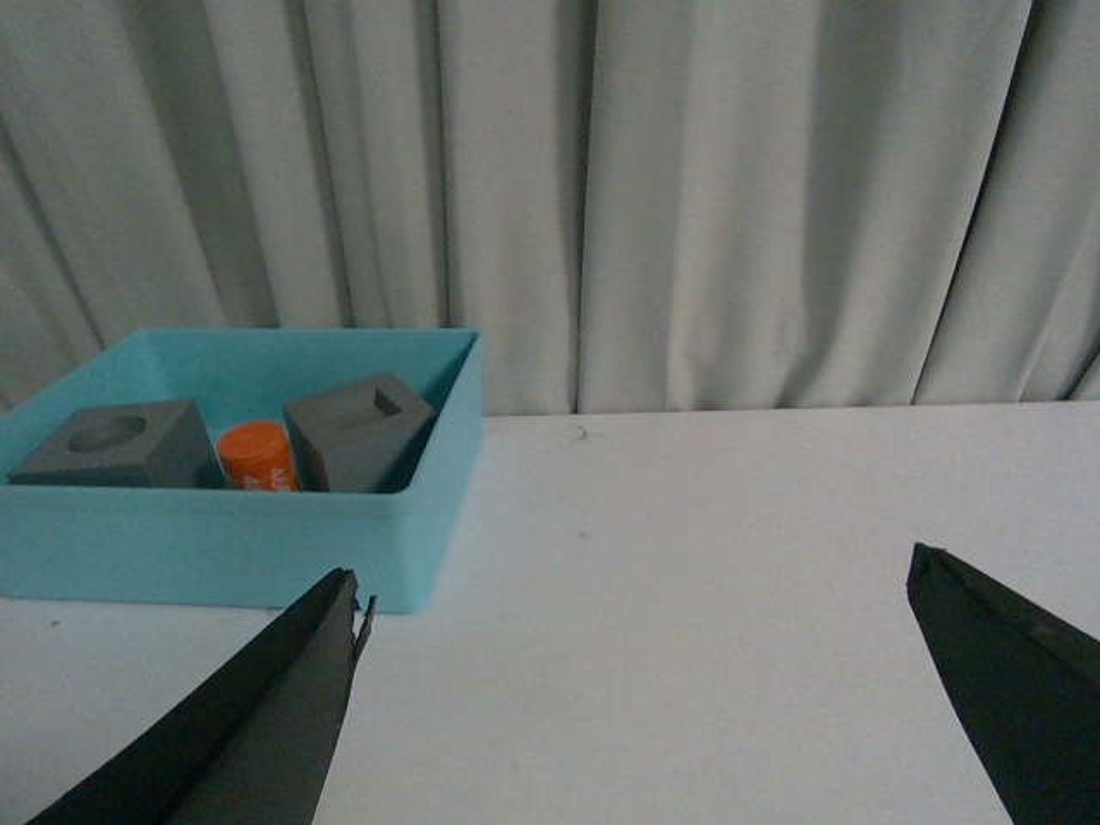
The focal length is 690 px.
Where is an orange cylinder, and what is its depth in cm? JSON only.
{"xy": [253, 451], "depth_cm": 45.6}
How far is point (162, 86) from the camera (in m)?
0.509
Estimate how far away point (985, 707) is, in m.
0.085
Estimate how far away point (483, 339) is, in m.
0.597
